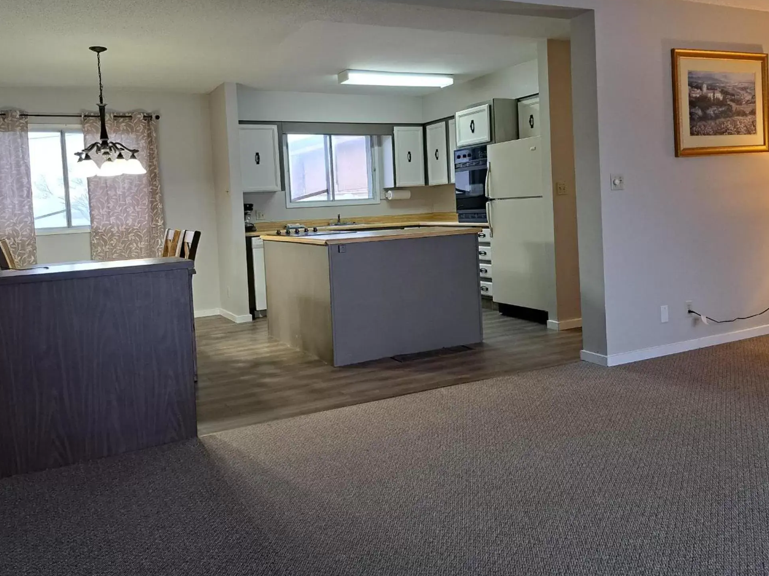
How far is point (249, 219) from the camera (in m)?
7.24
